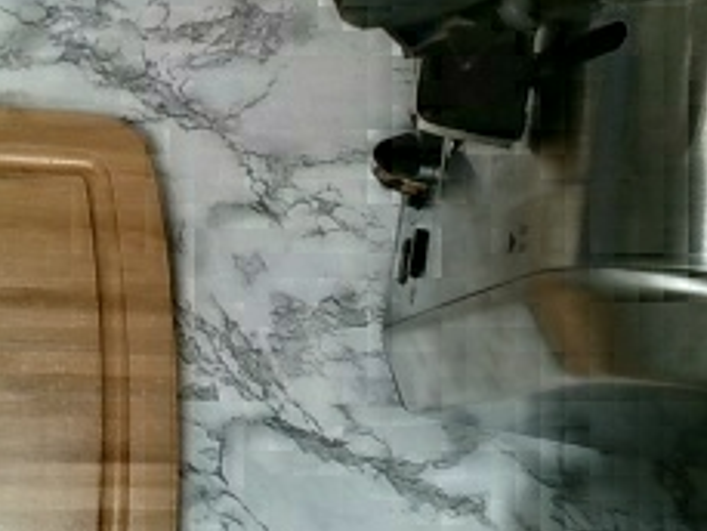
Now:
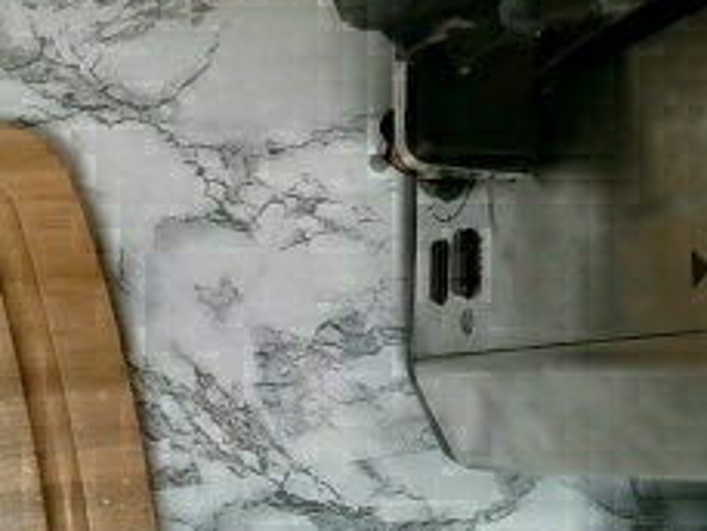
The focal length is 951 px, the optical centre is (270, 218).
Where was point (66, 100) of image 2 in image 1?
[159, 107]
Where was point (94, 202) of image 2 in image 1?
[167, 183]
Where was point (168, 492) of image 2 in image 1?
[192, 402]
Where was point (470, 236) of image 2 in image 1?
[423, 234]
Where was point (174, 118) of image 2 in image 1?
[235, 130]
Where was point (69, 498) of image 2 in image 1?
[119, 388]
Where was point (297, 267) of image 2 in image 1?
[313, 252]
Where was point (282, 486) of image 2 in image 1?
[277, 413]
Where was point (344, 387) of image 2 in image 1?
[335, 348]
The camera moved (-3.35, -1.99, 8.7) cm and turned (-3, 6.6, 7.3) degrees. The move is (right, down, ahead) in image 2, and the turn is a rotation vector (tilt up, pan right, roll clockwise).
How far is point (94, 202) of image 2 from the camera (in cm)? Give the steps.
In image 1: (167, 183)
Lens distortion: small
Corrected for the turn = (167, 183) rotated by (3, -6.6, -7.3) degrees = (47, 153)
Parallax in y = 153 - 202 = -49 px
Pixels from centre = 153 - 218 = -65 px
Depth = (focal length × move down - pixels from centre × move ahead) / parallax = (951 × (-1.99) - (-65) × 8.7) / (-49) = (-1892.49 - (-565.5)) / (-49) = -1326.99 / (-49) = 27.1 cm
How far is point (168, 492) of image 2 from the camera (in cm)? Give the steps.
In image 1: (192, 402)
Lens distortion: small
Corrected for the turn = (192, 402) rotated by (3, -6.6, -7.3) degrees = (103, 369)
Parallax in y = 369 - 492 = -123 px
Pixels from centre = 369 - 218 = 151 px
Depth = (focal length × move down - pixels from centre × move ahead) / parallax = (951 × (-1.99) - 151 × 8.7) / (-123) = (-1892.49 - 1313.7) / (-123) = -3206.19 / (-123) = 26.1 cm
